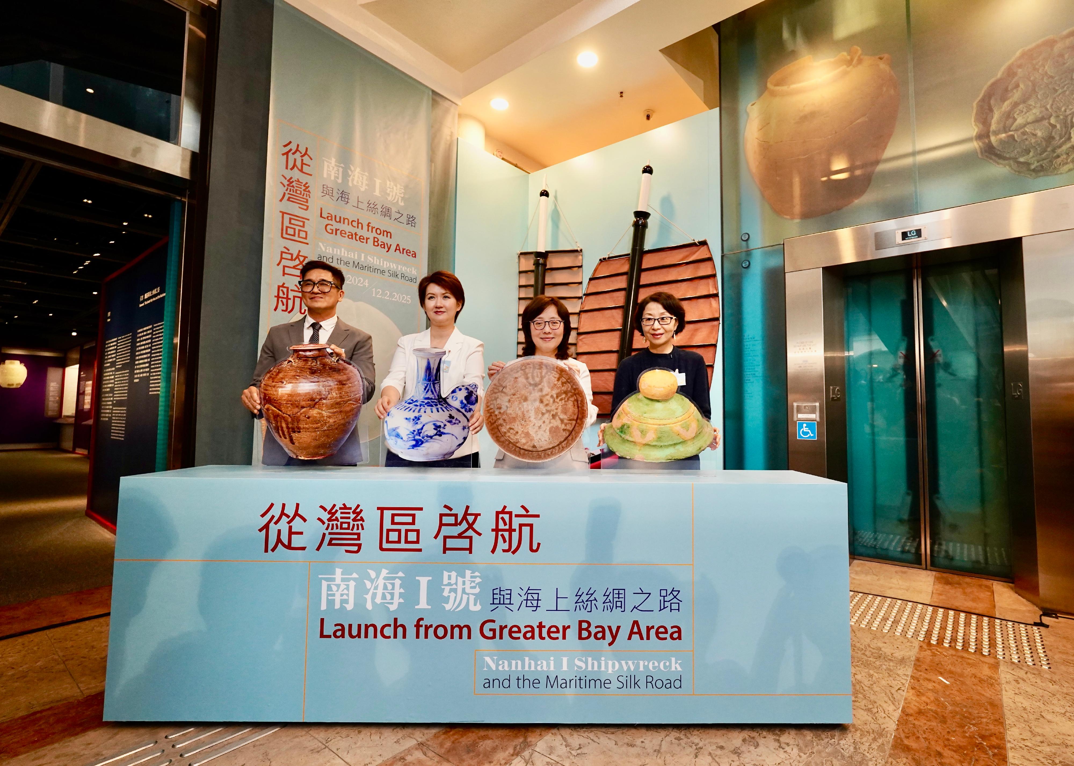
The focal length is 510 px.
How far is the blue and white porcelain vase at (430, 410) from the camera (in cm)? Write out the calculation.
Opposite edges: (430, 347), (430, 465)
True size ≈ 35.9 cm
Apparent size = 465 - 347 = 118 px
Depth = focal length * true size / apparent size = 510 * 35.9 / 118 = 155.2 cm
